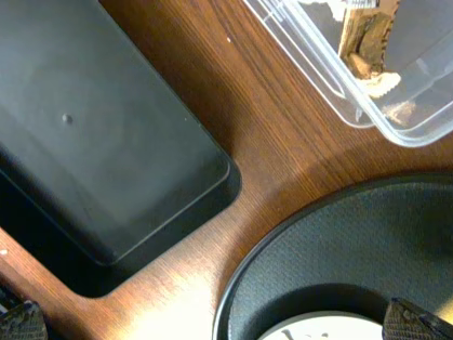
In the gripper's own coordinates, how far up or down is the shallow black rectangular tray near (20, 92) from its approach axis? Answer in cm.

2.1 cm up.

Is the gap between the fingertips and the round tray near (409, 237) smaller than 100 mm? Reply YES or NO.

NO.

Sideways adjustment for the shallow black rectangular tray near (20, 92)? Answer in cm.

16.3 cm left.

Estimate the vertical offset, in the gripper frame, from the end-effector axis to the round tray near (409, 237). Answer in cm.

10.4 cm down.

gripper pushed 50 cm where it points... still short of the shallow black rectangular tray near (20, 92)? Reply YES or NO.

NO.

